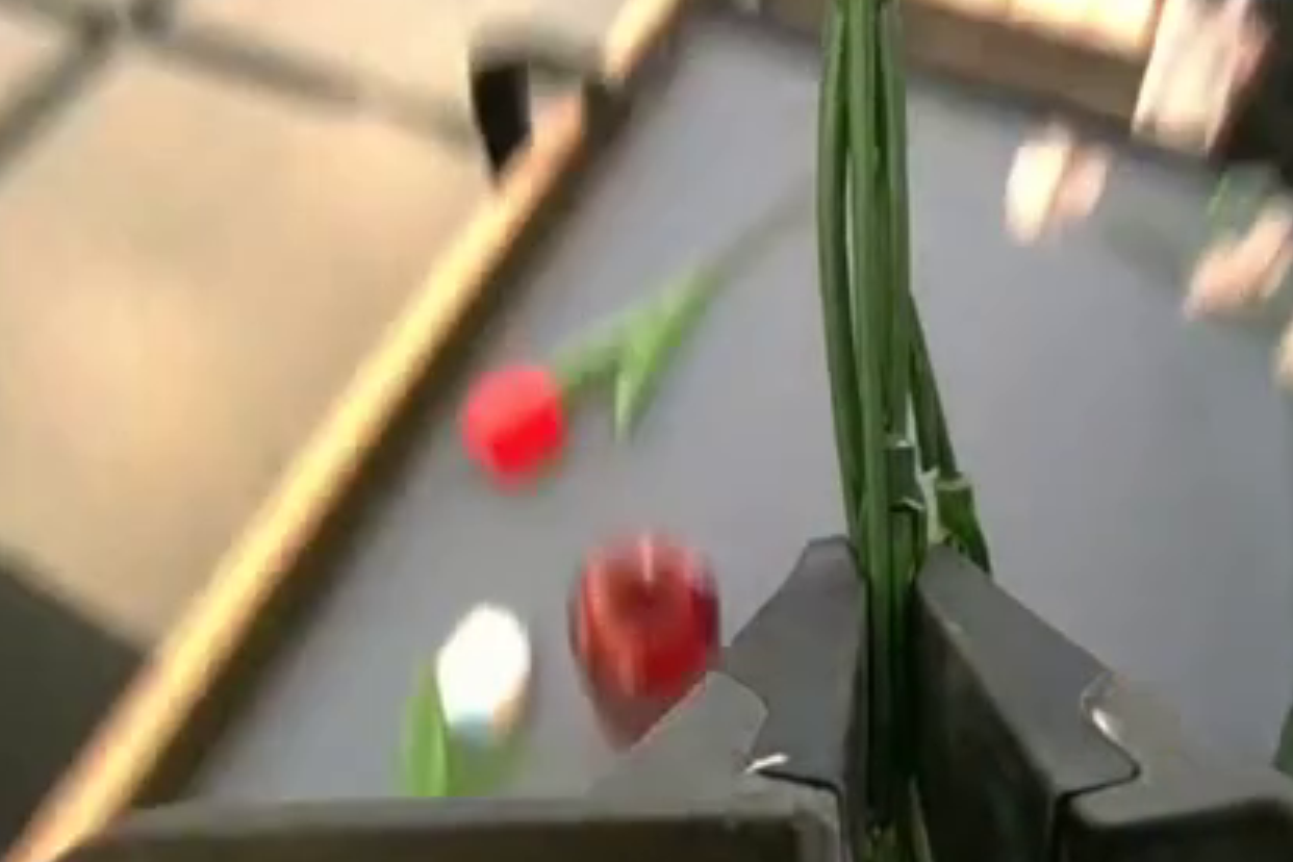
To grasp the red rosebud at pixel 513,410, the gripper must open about 5 centimetres.
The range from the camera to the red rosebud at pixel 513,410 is 47 centimetres.
